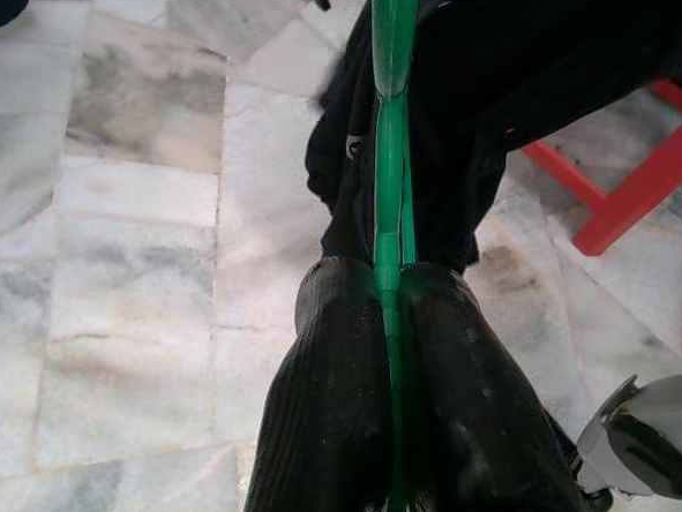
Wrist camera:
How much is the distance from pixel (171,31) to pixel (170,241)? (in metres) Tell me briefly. The distance is about 0.475 meters.
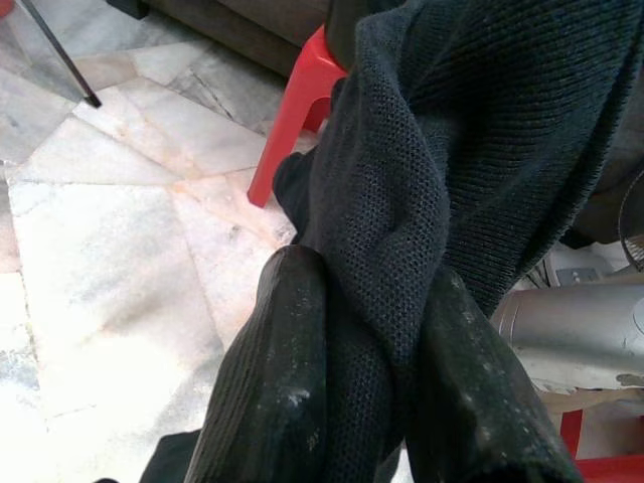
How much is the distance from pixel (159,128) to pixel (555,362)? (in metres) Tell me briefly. The distance is about 0.995 meters.
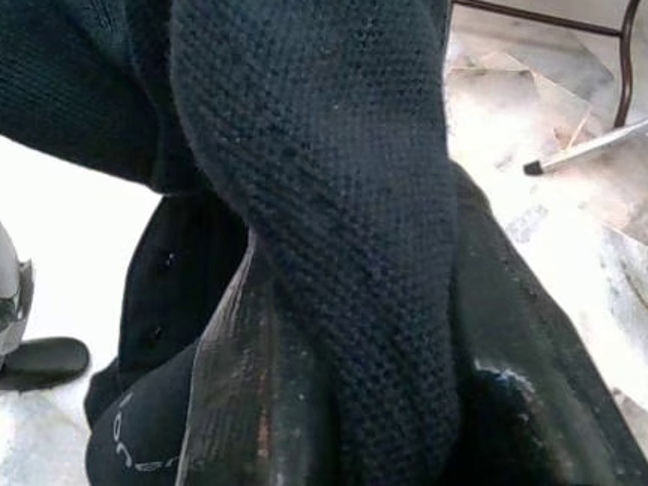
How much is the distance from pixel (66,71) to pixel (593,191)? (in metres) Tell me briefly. The distance is about 1.207 meters.
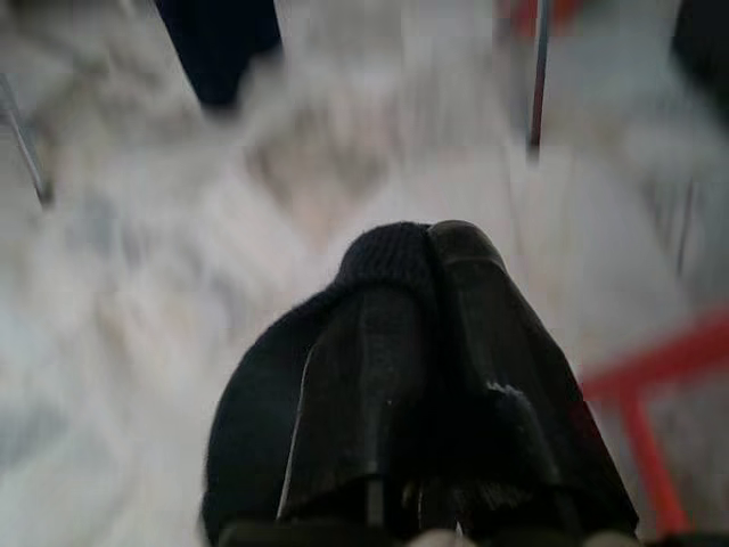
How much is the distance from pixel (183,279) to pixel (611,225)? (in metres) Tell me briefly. The distance is about 0.784 meters.
